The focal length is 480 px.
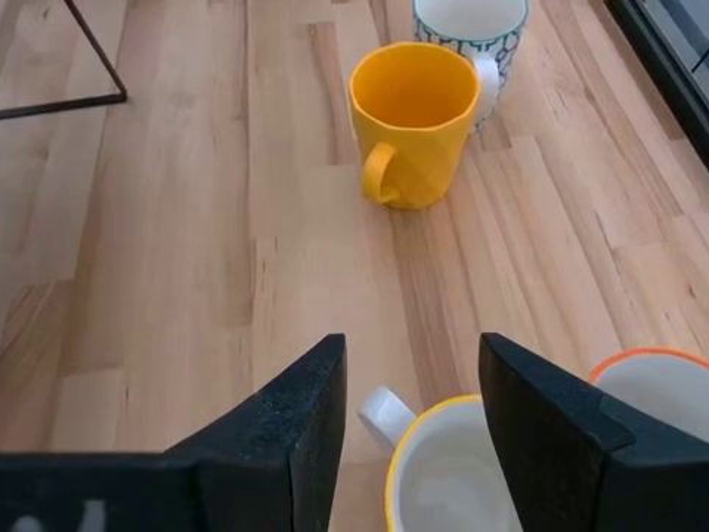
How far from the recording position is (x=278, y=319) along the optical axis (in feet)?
1.166

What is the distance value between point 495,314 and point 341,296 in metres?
0.115

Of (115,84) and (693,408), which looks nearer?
(693,408)

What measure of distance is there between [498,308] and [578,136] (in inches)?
7.61

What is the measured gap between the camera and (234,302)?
0.364 meters

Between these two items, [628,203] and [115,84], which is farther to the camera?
[115,84]

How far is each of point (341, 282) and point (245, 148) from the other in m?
0.166

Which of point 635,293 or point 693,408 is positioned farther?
point 635,293

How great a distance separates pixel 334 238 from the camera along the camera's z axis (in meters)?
0.386

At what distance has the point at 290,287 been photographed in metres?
0.368

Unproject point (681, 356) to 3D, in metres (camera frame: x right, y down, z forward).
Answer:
(0.153, 0.043, 0.214)

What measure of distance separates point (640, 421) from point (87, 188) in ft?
1.524

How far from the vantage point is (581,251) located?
36.6 centimetres

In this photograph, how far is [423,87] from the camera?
36.2 centimetres

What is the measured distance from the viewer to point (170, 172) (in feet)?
1.415

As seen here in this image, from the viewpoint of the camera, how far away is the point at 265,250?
1.264ft

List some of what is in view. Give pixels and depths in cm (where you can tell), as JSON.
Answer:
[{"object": "patterned white mug", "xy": [473, 22]}, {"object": "orange mug", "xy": [412, 110], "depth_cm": 37.7}, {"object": "orange-rimmed mug", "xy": [672, 407], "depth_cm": 22.2}]

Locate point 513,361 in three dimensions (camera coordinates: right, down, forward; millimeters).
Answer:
(30, 18, 88)
